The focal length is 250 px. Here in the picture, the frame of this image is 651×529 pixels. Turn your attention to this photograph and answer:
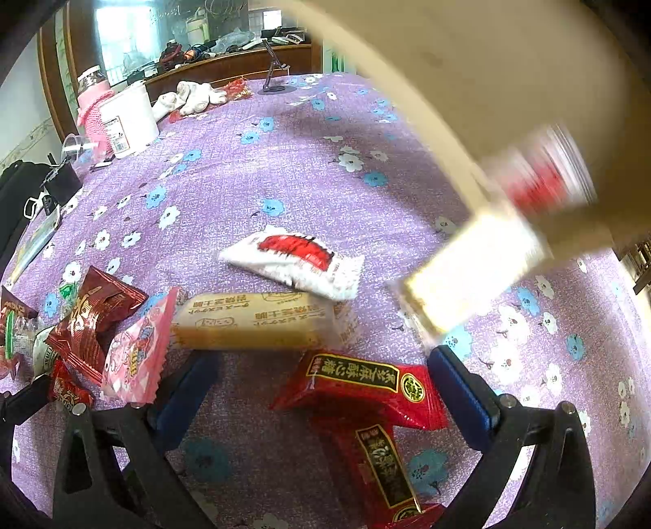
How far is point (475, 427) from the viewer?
61 millimetres

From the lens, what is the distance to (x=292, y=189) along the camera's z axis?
0.185m

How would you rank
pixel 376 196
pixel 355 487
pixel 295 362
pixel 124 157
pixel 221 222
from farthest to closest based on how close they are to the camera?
pixel 124 157, pixel 376 196, pixel 221 222, pixel 295 362, pixel 355 487

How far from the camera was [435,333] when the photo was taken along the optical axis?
0.385ft

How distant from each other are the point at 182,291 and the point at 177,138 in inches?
10.84

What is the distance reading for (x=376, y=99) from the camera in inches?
13.29

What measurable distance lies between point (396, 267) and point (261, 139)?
0.213 metres

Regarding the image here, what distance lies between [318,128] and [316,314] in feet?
0.819

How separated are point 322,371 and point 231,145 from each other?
251mm

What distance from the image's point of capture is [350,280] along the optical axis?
118 mm

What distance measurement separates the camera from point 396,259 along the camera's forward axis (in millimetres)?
146

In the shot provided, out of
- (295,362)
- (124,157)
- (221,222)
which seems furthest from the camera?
(124,157)

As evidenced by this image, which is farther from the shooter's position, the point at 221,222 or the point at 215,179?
the point at 215,179

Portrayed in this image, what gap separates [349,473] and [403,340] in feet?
0.223

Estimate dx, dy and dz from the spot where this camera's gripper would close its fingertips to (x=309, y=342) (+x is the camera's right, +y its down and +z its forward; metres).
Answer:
(-0.007, -0.006, -0.020)

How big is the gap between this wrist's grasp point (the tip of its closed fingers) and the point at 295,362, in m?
0.025

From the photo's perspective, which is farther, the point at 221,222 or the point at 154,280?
the point at 221,222

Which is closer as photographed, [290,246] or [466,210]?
[290,246]

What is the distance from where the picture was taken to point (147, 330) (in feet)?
0.228

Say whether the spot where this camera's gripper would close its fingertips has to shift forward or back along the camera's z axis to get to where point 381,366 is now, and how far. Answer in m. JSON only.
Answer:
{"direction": "back", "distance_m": 0.036}

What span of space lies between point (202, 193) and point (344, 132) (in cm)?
17.4

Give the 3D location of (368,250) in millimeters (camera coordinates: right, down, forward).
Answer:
(27, -14, 149)

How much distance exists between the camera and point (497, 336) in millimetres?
114

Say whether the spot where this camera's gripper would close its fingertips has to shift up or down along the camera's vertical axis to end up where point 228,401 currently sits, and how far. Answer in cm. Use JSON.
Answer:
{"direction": "down", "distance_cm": 2.1}

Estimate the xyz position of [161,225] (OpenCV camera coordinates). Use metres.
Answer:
(-0.126, -0.038, 0.163)

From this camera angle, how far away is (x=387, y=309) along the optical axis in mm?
126

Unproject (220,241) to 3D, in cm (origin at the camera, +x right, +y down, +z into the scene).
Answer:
(-6.6, -2.0, 15.1)
